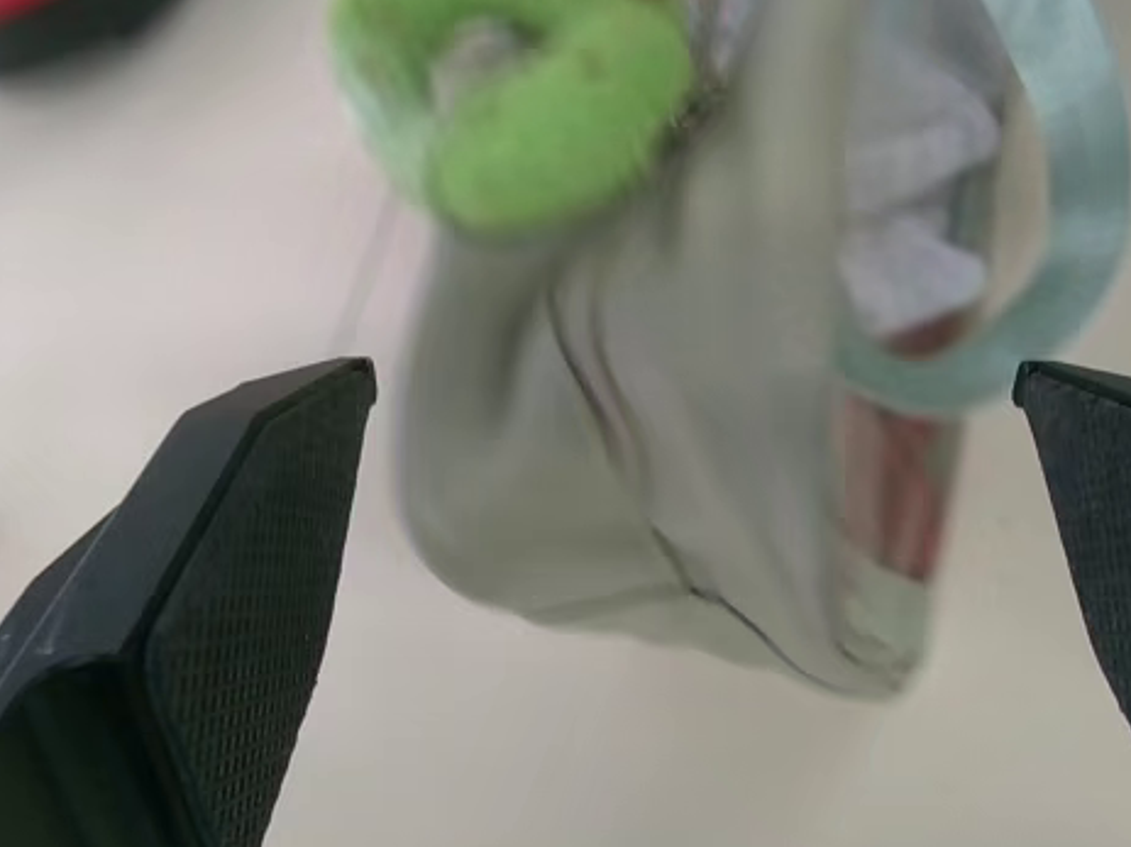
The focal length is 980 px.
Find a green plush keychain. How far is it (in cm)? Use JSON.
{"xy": [558, 133], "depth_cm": 13.9}
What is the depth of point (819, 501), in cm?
13.3
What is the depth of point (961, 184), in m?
0.258
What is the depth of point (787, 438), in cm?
13.3
